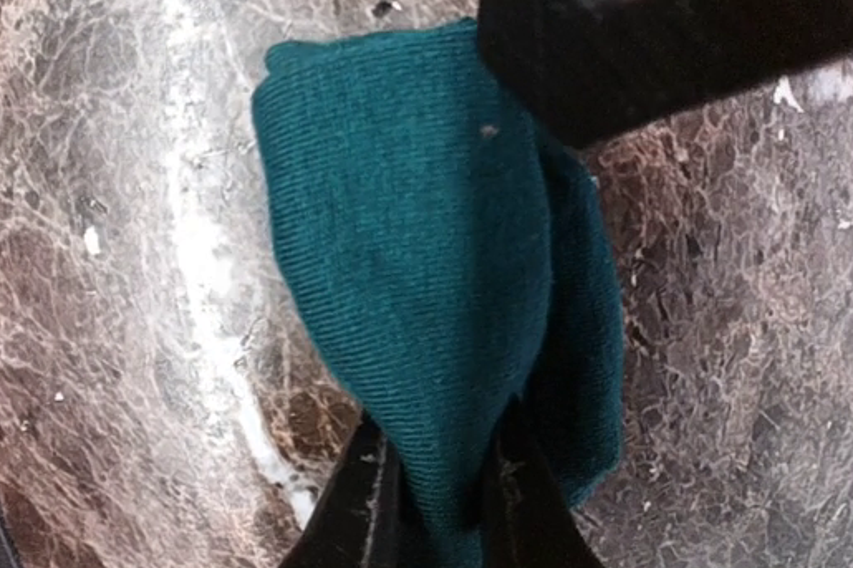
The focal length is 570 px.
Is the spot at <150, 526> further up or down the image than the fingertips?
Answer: down
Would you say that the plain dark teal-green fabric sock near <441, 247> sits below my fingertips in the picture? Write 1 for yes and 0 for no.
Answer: 0
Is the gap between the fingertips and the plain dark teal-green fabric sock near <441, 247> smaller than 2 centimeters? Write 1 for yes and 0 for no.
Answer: 0
